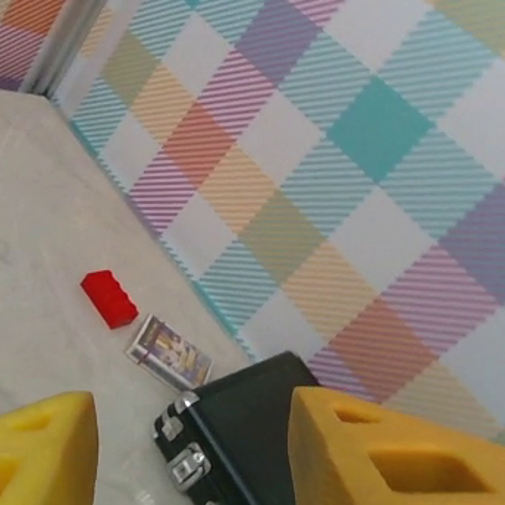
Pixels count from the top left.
Q1. How far forward is the case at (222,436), measured from the fingertips along where the gripper points?
(A) 28.2 cm
(B) 53.9 cm
A1. A

Q2. What's the planar correction from the current tool axis to the case?
(A) left by 3.0 cm, up by 31.8 cm
(B) right by 3.0 cm, up by 31.8 cm
(C) left by 3.0 cm, down by 31.8 cm
(D) right by 3.0 cm, down by 31.8 cm
A2. D

